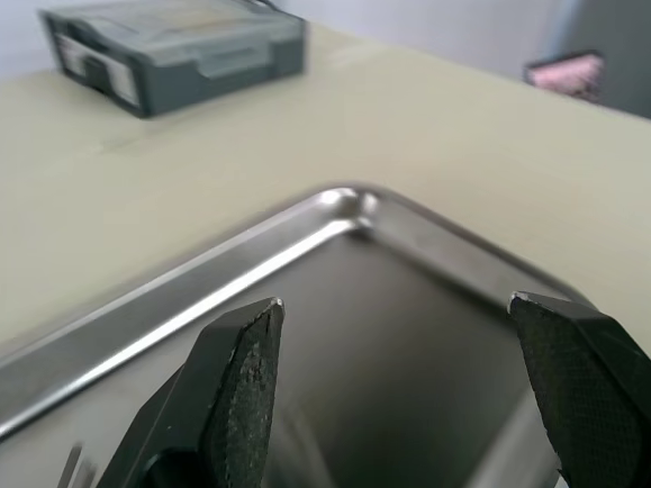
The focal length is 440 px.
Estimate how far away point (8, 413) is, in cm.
18.7
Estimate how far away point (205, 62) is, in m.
0.432
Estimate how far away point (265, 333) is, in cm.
8.8
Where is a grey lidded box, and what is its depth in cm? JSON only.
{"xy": [174, 52], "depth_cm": 40.5}
